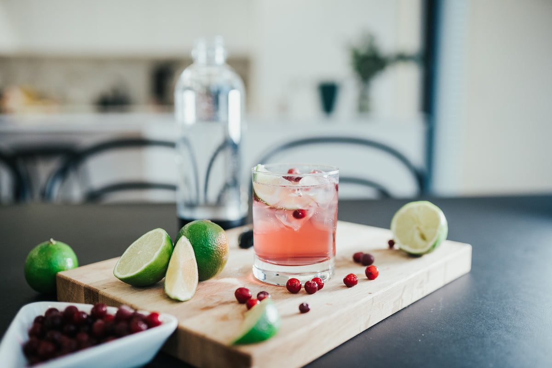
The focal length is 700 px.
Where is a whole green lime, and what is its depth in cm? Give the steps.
Position in the image: (207, 246)
Edge pixels: (196, 220), (217, 274)
Apparent size = sqrt((217 - 196)^2 + (274 - 220)^2) = 58 px
Physical size ≈ 4.9 cm
Distance from the camera = focal length * physical size / apparent size = 700 * 4.9 / 58 = 59.1 cm
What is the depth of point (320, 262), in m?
0.604
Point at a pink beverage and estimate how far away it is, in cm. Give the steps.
Position in the image: (295, 221)
Edge pixels: (284, 284), (297, 165)
Apparent size = sqrt((297 - 284)^2 + (284 - 165)^2) = 120 px
Physical size ≈ 10.3 cm
Distance from the camera = focal length * physical size / apparent size = 700 * 10.3 / 120 = 60.1 cm
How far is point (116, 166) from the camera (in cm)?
189.7
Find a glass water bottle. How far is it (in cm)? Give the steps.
Position in the image: (210, 139)
Edge pixels: (206, 38), (214, 221)
Apparent size = sqrt((214 - 206)^2 + (221 - 38)^2) = 183 px
Physical size ≈ 21.7 cm
Distance from the camera = focal length * physical size / apparent size = 700 * 21.7 / 183 = 83.0 cm
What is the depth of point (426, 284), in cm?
61.2
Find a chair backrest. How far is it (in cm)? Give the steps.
Position in the image: (355, 164)
Edge pixels: (269, 149), (423, 181)
Apparent size = sqrt((423 - 269)^2 + (181 - 149)^2) = 157 px
Physical size ≈ 38.7 cm
Distance from the camera = focal length * physical size / apparent size = 700 * 38.7 / 157 = 172.5 cm
